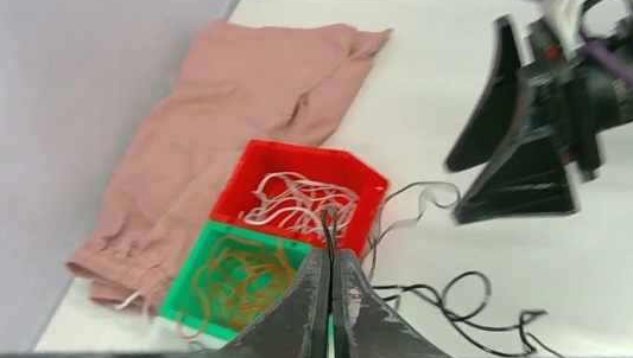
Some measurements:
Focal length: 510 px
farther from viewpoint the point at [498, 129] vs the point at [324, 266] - The point at [498, 129]
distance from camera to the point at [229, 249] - 60 cm
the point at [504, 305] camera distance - 52 cm
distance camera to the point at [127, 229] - 72 cm
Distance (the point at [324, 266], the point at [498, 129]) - 30 cm
